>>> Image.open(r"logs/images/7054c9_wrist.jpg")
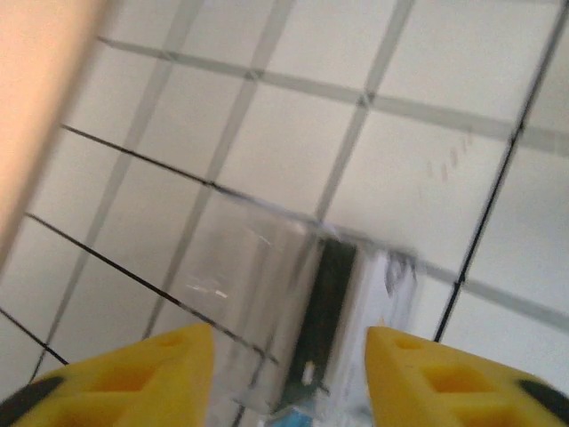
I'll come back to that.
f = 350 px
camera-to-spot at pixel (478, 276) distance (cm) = 21.4
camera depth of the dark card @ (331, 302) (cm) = 18.4
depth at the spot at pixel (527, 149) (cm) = 21.7
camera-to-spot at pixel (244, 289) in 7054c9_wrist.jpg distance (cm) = 18.2
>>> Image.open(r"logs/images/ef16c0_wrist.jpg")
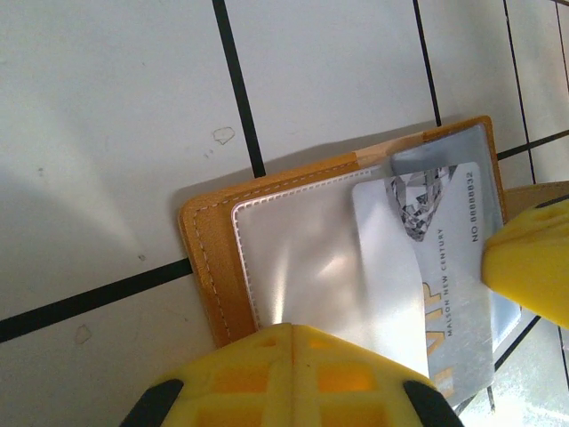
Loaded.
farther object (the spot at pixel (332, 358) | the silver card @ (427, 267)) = silver card @ (427, 267)
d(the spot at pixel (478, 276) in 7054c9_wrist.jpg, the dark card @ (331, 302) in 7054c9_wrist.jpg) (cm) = 10.0
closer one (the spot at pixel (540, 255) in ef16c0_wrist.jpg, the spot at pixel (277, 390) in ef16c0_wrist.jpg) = spot at pixel (277, 390) in ef16c0_wrist.jpg
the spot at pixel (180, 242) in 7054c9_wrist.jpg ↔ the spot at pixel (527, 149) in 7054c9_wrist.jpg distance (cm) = 25.9
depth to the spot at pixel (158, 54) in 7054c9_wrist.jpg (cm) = 34.2
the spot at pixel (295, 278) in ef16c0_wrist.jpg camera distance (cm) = 9.5
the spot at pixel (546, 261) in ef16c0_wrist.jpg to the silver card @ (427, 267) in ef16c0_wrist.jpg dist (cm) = 3.6
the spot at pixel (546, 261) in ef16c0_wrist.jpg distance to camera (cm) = 11.1
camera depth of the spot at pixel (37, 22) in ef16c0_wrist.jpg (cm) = 7.0
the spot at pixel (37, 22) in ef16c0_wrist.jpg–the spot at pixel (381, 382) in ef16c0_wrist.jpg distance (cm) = 9.7
